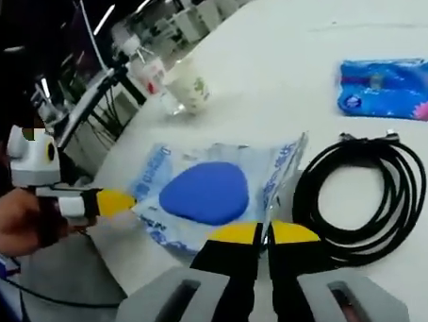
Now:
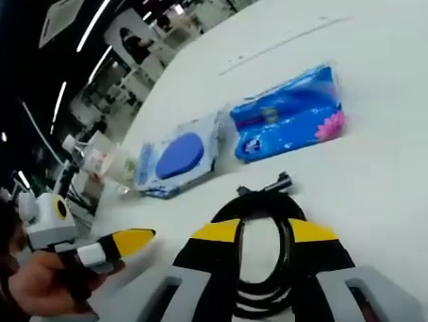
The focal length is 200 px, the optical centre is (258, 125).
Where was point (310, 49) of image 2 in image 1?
[405, 42]
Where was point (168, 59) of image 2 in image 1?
[227, 7]
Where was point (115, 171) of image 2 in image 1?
[180, 86]
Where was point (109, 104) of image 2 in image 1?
[153, 36]
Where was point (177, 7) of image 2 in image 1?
out of view
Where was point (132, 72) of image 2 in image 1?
[185, 10]
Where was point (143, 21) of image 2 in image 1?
out of view
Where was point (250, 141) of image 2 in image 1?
[352, 97]
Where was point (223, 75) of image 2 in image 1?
[313, 33]
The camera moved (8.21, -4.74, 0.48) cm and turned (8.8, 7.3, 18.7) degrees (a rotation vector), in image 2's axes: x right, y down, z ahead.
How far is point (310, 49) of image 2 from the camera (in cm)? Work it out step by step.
In image 1: (405, 42)
Lens distortion: too large to triangulate
Estimated depth ≈ 30.5 cm
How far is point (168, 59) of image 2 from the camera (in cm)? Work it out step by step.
In image 1: (227, 7)
Lens distortion: too large to triangulate
Estimated depth ≈ 305.3 cm
